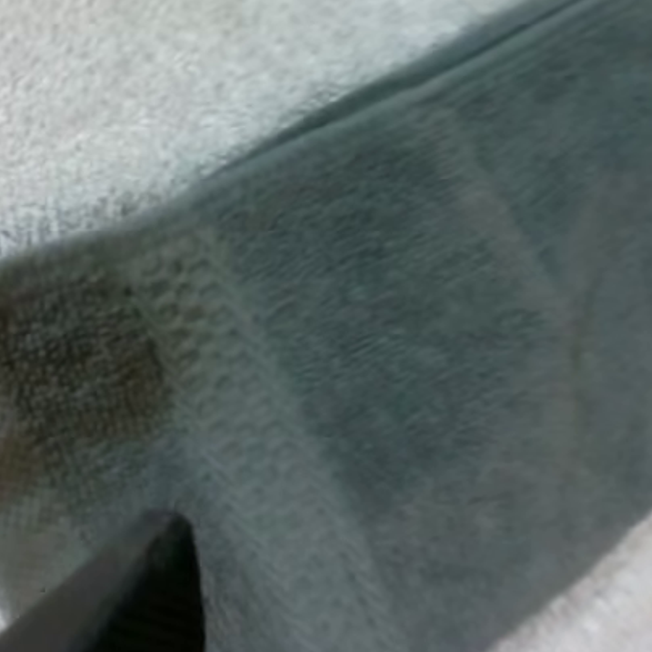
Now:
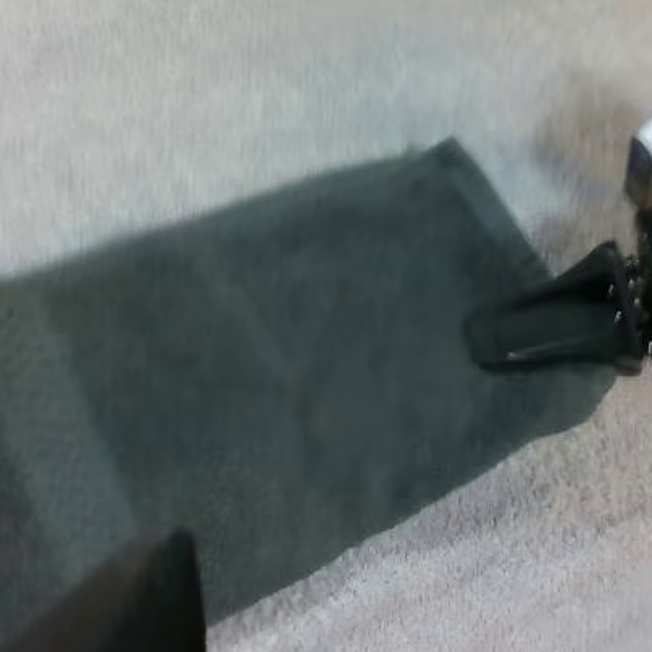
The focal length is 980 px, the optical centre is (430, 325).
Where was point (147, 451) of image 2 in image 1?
[380, 445]
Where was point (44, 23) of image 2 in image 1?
out of view
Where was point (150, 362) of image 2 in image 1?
[375, 309]
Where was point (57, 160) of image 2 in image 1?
out of view
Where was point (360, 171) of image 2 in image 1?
out of view
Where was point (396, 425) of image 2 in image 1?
out of view
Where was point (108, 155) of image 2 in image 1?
out of view
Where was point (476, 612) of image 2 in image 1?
out of view
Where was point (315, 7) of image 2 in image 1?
out of view
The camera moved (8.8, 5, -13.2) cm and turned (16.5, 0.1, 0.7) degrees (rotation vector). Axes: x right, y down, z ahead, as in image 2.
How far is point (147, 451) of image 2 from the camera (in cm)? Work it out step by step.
In image 1: (380, 445)
Lens distortion: small
With the camera's turn undone = (380, 445) rotated by (-16.5, -0.1, -0.7) degrees = (378, 751)
Disparity in y = 751 - 451 = 300 px
Pixels from centre = 751 - 325 = 426 px
Depth = (focal length * move down - pixels from centre * move ahead) / disparity = (980 * 5 - 426 * (-13.2)) / 300 = (4900 - (-5623.2)) / 300 = 10523.2 / 300 = 35.1 cm
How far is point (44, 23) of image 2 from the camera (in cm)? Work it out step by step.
In image 1: out of view, so can't triangulate
Depth by eye ~ 37.2 cm
